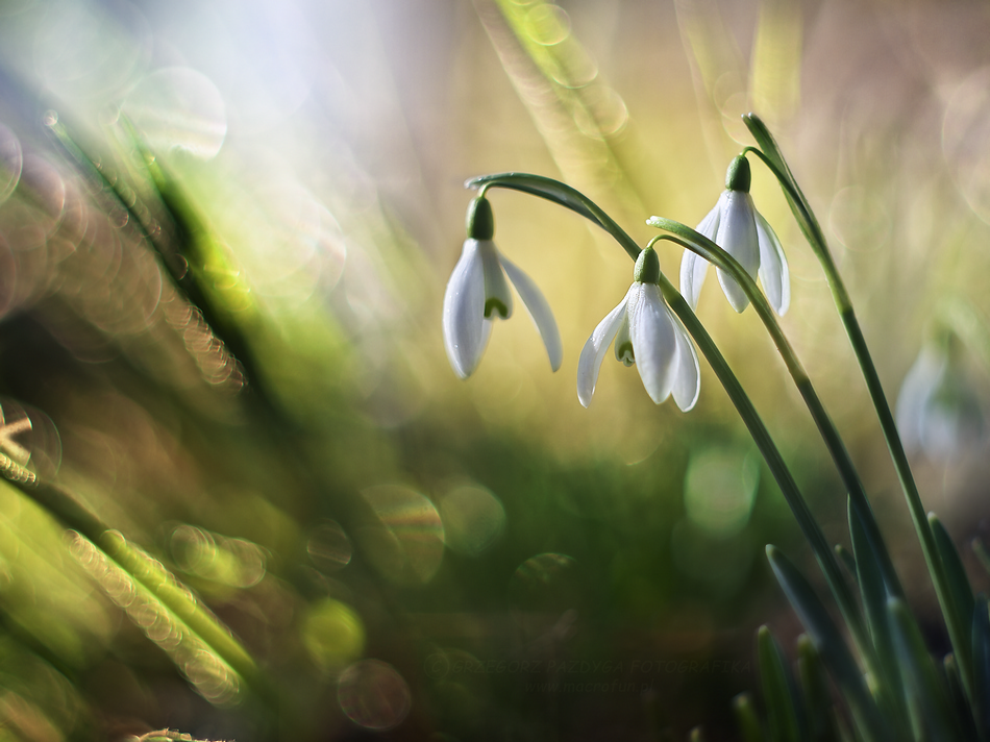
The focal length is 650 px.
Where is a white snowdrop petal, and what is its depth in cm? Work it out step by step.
Position in the image: (465, 312)
Opposite edges: (462, 377), (469, 240)
Apparent size = √((469 − 462)² + (377 − 240)²) = 137 px
Physical size ≈ 2.1 cm
Distance from the camera = focal length × physical size / apparent size = 650 × 2.1 / 137 = 10.0 cm
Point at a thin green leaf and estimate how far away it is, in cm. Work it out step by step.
Position in the image: (876, 617)
Opposite edges: (851, 502), (897, 717)
Apparent size = √((897 − 851)² + (717 − 502)²) = 220 px
Physical size ≈ 3.1 cm
Distance from the camera = focal length × physical size / apparent size = 650 × 3.1 / 220 = 9.2 cm
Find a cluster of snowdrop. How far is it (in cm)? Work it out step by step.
Position in the image: (637, 308)
Opposite edges: (443, 324), (787, 274)
Apparent size = √((787 − 443)² + (324 − 274)²) = 348 px
Physical size ≈ 5.2 cm
Distance from the camera = focal length × physical size / apparent size = 650 × 5.2 / 348 = 9.7 cm
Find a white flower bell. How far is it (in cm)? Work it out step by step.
Position in the image: (489, 296)
Opposite edges: (474, 200), (476, 367)
Apparent size = √((476 − 474)² + (367 − 200)²) = 167 px
Physical size ≈ 2.6 cm
Distance from the camera = focal length × physical size / apparent size = 650 × 2.6 / 167 = 10.1 cm
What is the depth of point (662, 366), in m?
0.088
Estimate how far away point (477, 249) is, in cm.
10.3
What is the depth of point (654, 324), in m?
0.089
